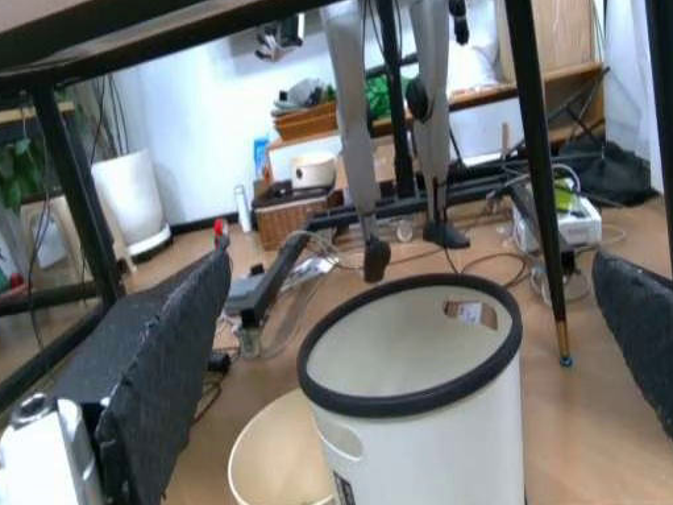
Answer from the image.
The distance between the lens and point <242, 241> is 8.1 ft.
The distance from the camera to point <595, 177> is 5.6 ft.
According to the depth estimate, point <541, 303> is 4.0 ft from the camera.
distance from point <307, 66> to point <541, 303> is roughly 5.9 ft
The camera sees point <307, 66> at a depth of 8.4 ft.
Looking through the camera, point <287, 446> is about 2.3 ft away.
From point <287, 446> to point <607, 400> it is 2.2 ft.
